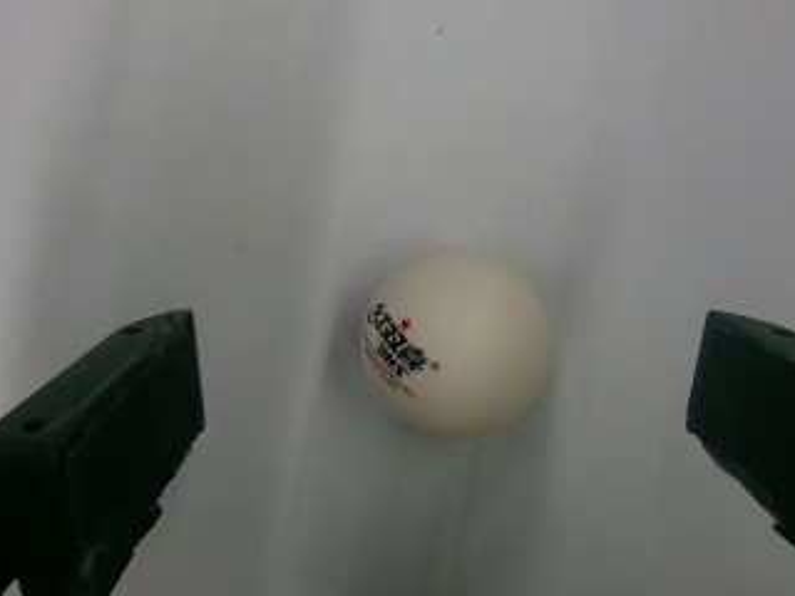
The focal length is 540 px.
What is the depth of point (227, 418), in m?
0.138
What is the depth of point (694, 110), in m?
0.132
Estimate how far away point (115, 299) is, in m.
0.137
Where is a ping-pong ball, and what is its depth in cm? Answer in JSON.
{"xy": [453, 321], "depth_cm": 9.8}
